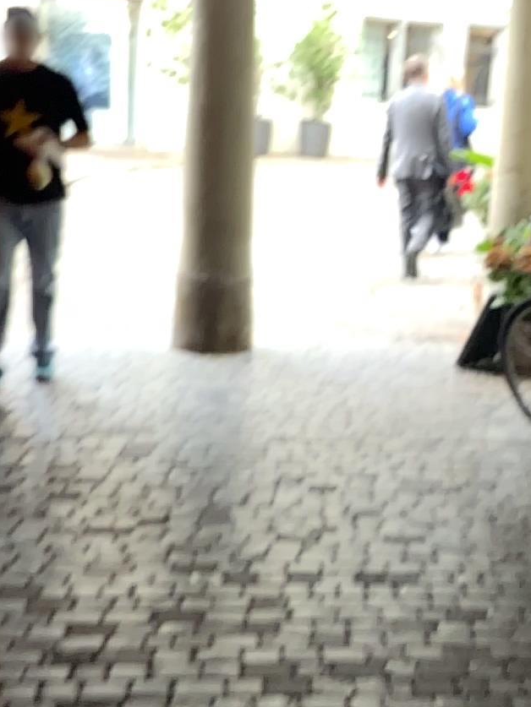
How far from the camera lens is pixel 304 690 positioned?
3145 mm

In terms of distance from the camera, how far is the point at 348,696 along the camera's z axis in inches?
123

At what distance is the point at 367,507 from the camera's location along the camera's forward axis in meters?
4.49

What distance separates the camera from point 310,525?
431 cm

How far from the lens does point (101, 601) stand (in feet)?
11.9
